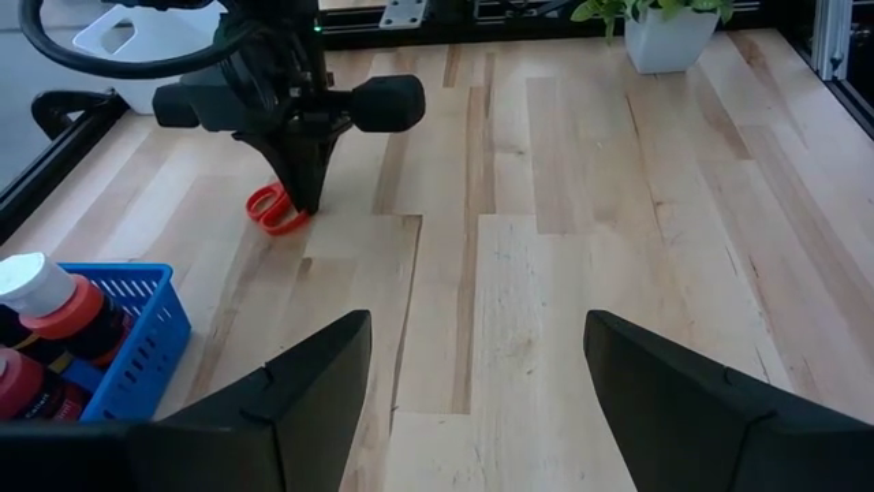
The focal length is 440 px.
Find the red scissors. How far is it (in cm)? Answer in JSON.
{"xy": [268, 205], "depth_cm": 37.3}
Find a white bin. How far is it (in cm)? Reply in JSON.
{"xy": [174, 32], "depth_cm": 53.1}
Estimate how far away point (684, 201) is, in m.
0.333
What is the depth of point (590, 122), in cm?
40.4
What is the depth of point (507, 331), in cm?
28.0
